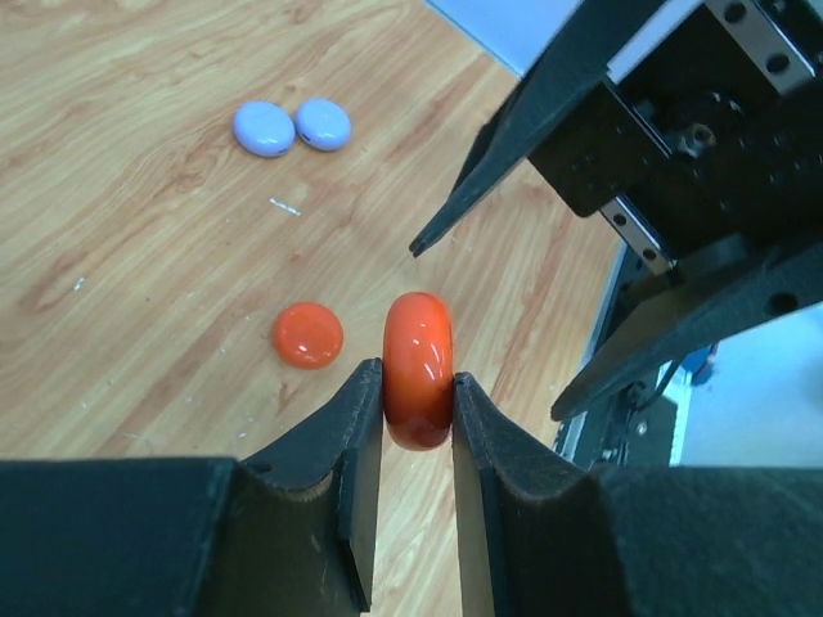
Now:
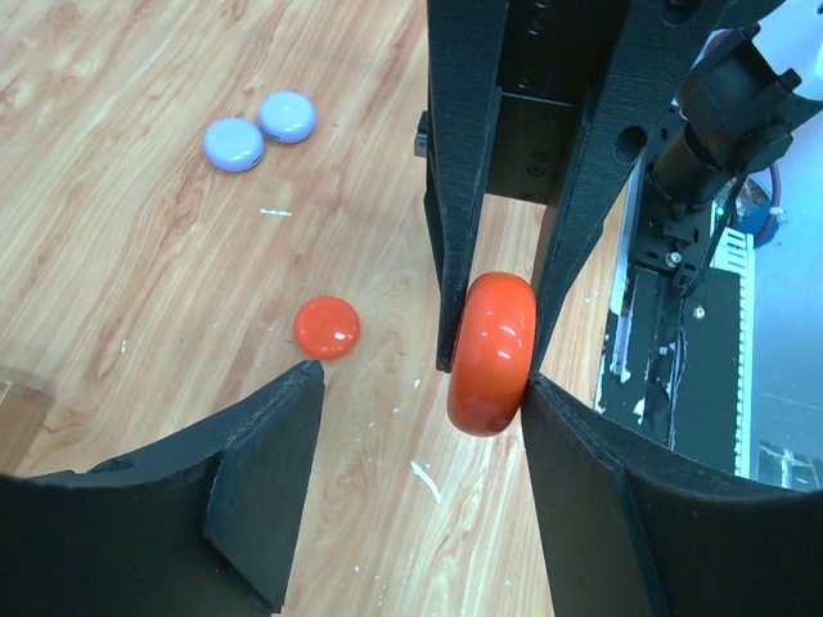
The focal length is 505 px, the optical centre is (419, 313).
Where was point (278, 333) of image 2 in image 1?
[254, 325]
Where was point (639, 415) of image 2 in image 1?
hidden
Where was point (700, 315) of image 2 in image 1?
[642, 431]
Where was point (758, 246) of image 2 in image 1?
[694, 384]
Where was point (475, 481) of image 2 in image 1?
[414, 535]
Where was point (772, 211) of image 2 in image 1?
[709, 359]
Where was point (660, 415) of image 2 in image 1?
hidden
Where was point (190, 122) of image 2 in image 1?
[225, 92]
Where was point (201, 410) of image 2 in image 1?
[145, 379]
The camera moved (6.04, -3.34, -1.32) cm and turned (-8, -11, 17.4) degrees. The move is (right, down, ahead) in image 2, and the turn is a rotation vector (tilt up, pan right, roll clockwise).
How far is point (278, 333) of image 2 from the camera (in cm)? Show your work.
In image 1: (254, 325)
Lens distortion: small
Without the rotation = (254, 325) rotated by (8, 11, -17.4) degrees = (355, 289)
Disparity in x = 355 - 278 = 77 px
Pixels from centre = 355 - 419 = -64 px
Depth = (focal length * move right - pixels from centre * move ahead) / disparity = (505 * 6.04 - (-64) * (-1.32)) / 77 = (3050.2 - 84.48) / 77 = 2965.72 / 77 = 38.5 cm
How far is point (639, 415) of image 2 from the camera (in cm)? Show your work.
In image 1: hidden, so can't triangulate
Estimated depth ~ 39.5 cm
